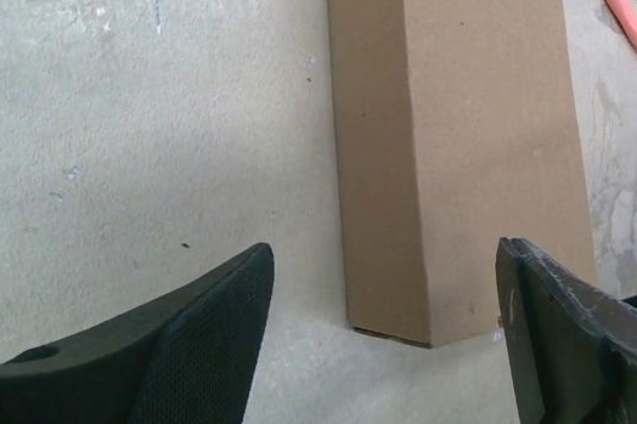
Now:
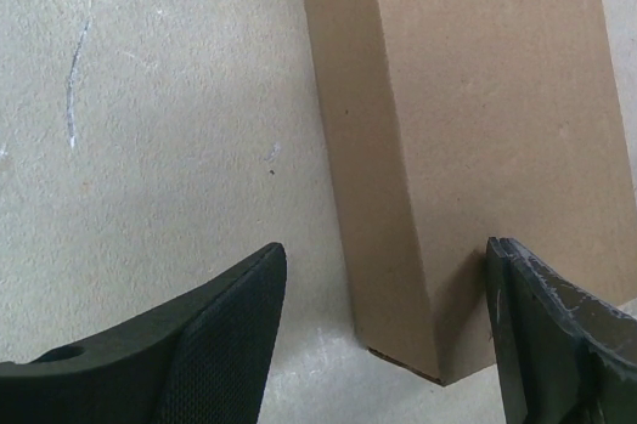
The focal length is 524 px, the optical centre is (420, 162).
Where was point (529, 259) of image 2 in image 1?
on the gripper
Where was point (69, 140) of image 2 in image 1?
[156, 27]
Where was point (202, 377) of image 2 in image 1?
on the gripper
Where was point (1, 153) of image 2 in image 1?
[105, 28]
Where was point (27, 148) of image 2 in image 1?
[124, 28]
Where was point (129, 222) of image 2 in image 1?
[199, 101]
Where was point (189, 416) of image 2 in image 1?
on the gripper
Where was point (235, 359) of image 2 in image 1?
on the gripper
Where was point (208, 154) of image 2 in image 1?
[261, 57]
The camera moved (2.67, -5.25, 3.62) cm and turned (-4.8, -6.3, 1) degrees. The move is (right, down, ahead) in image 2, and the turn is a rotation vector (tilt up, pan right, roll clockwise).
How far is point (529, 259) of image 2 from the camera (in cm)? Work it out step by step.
Same point in image 1: it moves with the camera, so can't triangulate
Depth by eye ≈ 13.1 cm
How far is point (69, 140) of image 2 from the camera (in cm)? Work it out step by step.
Same point in image 1: (156, 27)
Lens distortion: small
Without the rotation = (156, 27) rotated by (4.8, 6.3, -1) degrees = (217, -9)
Shift in y = -9 - 140 = -149 px
Pixels from centre = -9 - 162 = -171 px
Depth = (focal length · move down - pixels from centre · move ahead) / shift = (524 · (-5.25) - (-171) · 3.62) / (-149) = (-2751 - (-619.02)) / (-149) = -2131.98 / (-149) = 14.3 cm
